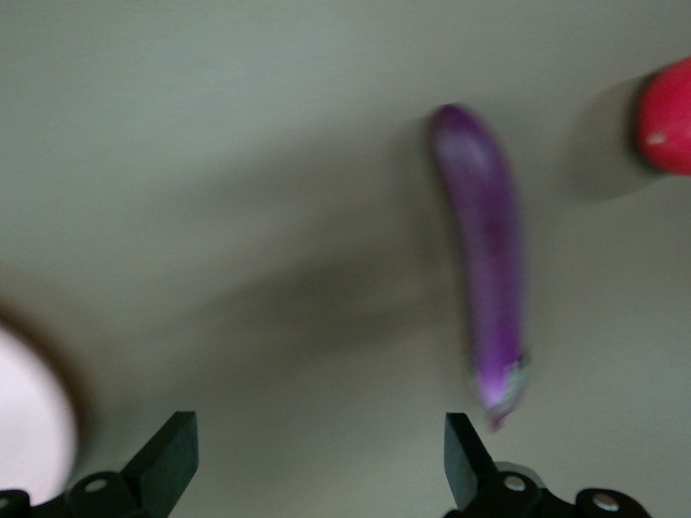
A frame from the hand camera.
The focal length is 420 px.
[request] Which is farther out, the eggplant at (488, 254) or the surface at (296, 442)?
[reply] the surface at (296, 442)
[request] depth of the surface at (11, 353)
Round it.
[reply] 0.26 m
[request] Find the depth of the surface at (231, 262). Round it.
[reply] 0.28 m
[request] Can you tell how far the surface at (1, 163) is from the camera? Round it.
[reply] 0.24 m
[request] Depth estimate for the surface at (253, 217), please. Round it.
[reply] 0.27 m
